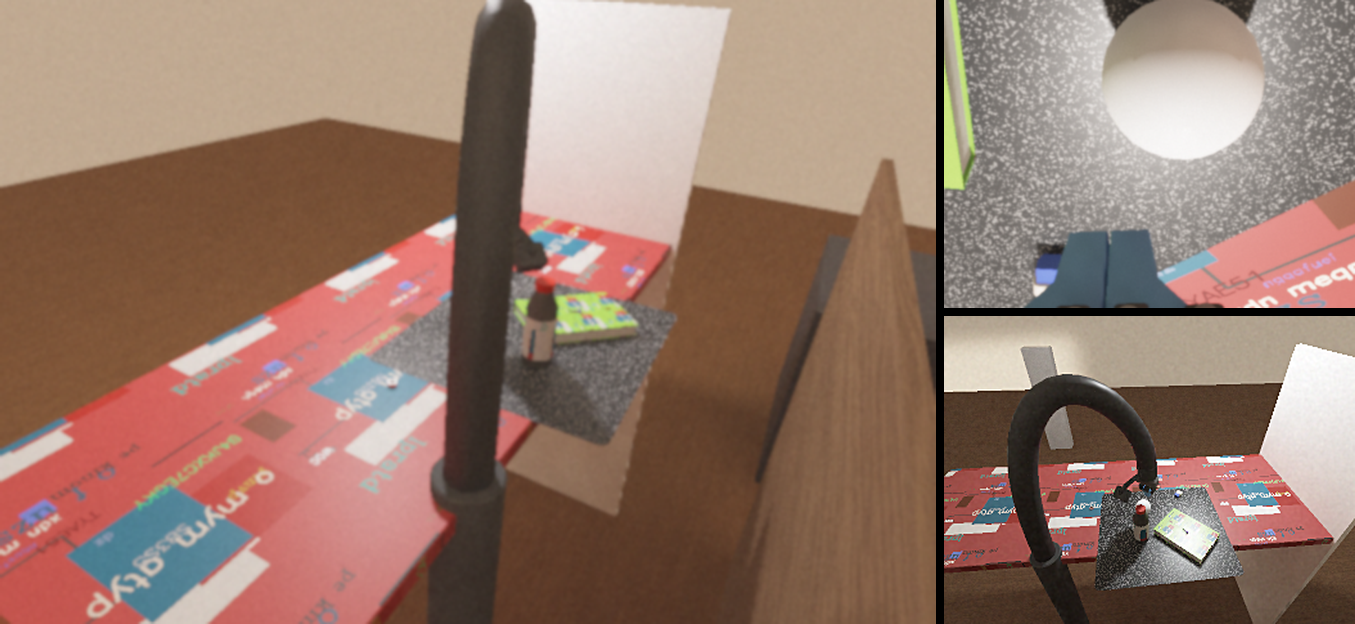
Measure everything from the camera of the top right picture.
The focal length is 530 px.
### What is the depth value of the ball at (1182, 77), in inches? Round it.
About 6 in

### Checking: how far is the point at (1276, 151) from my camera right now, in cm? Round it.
About 25 cm

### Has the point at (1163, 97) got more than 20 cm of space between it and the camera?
No

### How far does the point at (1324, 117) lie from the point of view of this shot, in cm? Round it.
About 24 cm

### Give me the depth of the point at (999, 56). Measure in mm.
About 214 mm

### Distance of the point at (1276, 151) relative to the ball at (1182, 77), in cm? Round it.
About 11 cm

